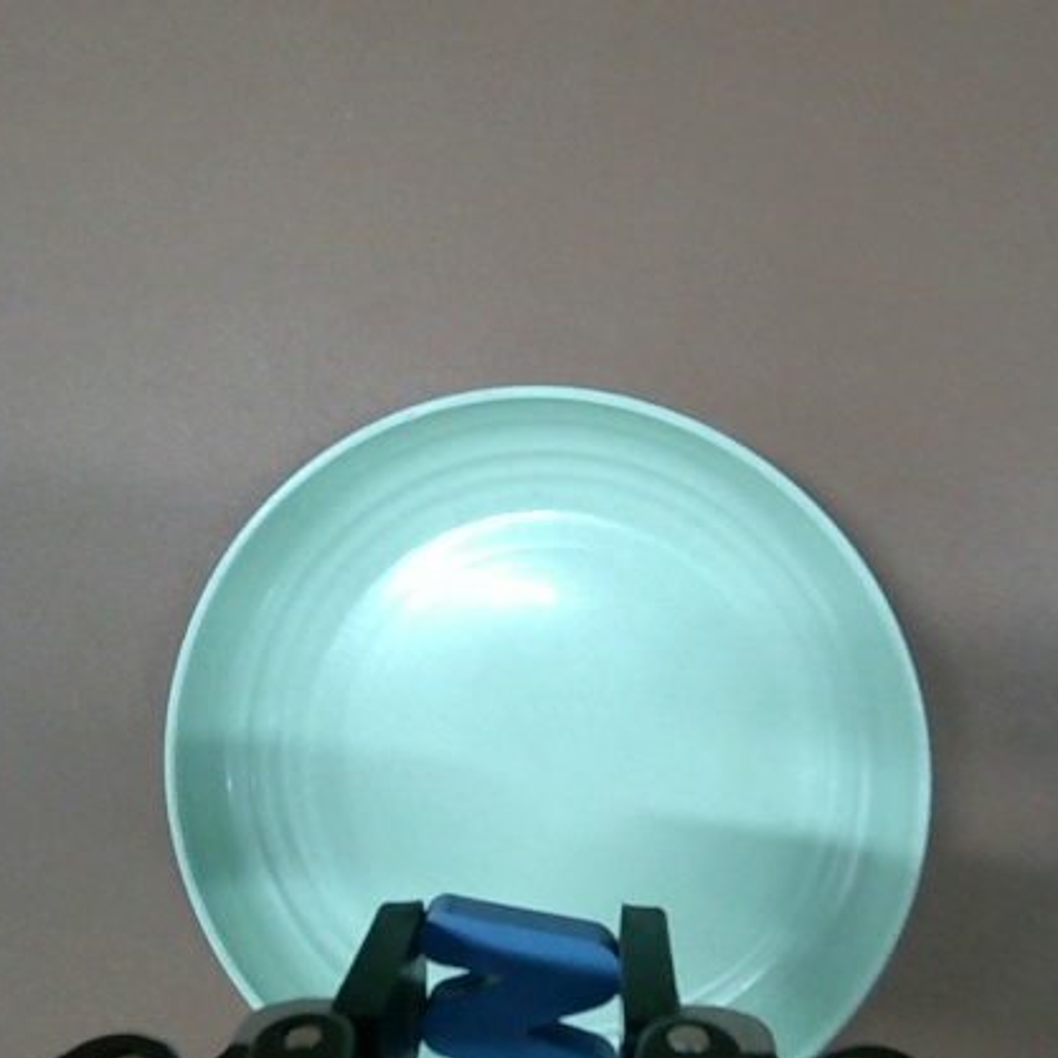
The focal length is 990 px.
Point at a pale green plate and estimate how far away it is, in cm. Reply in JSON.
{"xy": [541, 653], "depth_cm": 27.2}
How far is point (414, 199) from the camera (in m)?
0.275
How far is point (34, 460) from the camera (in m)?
0.293
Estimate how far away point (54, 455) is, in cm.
29.2
